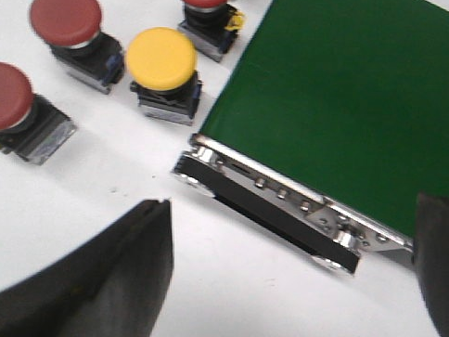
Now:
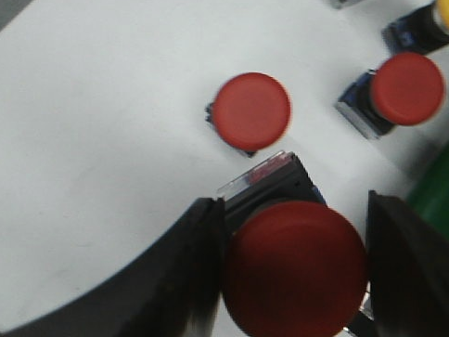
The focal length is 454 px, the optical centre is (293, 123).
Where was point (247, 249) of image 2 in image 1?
moved
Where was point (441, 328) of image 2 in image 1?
on the gripper
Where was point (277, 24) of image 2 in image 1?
out of view
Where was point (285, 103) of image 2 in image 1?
[87, 4]
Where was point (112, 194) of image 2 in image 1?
out of view
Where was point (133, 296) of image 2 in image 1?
on the gripper
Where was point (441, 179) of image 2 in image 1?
[249, 50]
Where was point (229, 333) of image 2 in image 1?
hidden
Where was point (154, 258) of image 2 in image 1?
on the gripper
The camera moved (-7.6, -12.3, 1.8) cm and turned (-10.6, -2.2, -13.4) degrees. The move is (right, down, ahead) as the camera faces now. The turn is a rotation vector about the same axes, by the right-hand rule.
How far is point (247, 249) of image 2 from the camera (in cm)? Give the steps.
Same point in image 1: it moved, so can't triangulate
Depth by eye ≈ 11.3 cm
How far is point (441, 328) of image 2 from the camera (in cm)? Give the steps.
Same point in image 1: it moves with the camera, so can't triangulate
Depth by eye ≈ 7.4 cm
